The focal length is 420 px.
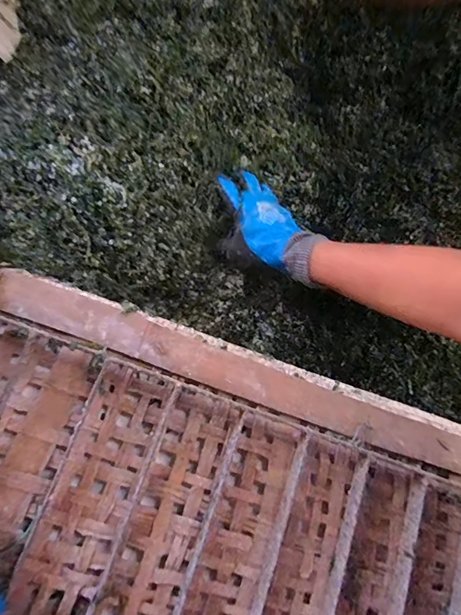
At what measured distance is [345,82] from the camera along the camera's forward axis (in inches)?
22.82

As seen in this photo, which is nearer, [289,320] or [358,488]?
[358,488]

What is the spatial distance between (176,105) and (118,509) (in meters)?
0.443

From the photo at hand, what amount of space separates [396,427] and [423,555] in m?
0.115

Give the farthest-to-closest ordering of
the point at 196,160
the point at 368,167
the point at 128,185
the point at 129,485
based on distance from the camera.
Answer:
the point at 368,167
the point at 196,160
the point at 128,185
the point at 129,485

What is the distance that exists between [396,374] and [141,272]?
31.6 centimetres

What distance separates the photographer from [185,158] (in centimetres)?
49.5

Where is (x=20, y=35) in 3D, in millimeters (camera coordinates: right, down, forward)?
(-263, -344, 508)

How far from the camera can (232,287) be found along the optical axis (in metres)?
0.533

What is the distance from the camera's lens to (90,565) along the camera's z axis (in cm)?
33.3

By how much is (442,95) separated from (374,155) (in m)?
0.111

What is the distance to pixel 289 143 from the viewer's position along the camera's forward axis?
1.831 ft

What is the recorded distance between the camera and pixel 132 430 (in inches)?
14.25

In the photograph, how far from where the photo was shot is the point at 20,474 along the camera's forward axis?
13.15 inches

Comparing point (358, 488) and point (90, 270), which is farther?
point (90, 270)

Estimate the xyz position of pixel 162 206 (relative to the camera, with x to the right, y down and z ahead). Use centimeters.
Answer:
(-7.7, -11.9, 47.5)

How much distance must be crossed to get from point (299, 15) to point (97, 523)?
0.738 meters

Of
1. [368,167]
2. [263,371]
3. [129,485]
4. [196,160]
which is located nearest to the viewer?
[129,485]

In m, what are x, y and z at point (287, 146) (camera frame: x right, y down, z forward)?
(0.078, -0.224, 0.558)

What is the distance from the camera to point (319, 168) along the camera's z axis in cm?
57.4

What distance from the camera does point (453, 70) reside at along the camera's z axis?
52.1 cm

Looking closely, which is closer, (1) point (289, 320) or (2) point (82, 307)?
(2) point (82, 307)

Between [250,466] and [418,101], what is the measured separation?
51.2cm
